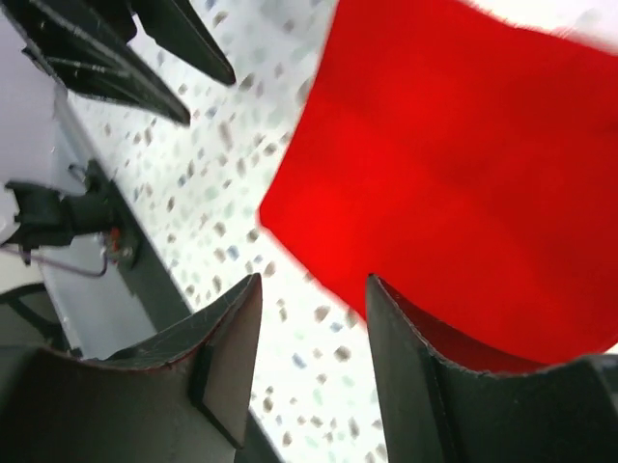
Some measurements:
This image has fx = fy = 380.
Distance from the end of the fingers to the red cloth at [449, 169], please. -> 12.5 cm
